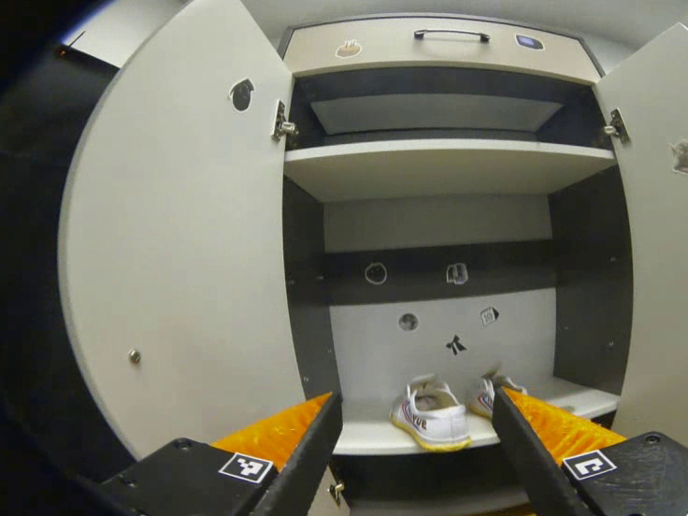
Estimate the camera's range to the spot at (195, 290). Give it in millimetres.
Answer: I'd estimate 189mm.
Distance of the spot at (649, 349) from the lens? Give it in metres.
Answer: Estimated at 0.204m.
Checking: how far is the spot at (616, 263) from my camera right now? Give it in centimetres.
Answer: Somewhere near 28.9cm.
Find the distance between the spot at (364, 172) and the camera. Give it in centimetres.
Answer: Looks like 41.3cm.
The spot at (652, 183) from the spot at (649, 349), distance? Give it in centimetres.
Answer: I get 24.2cm.
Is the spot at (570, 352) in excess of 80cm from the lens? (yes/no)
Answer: No
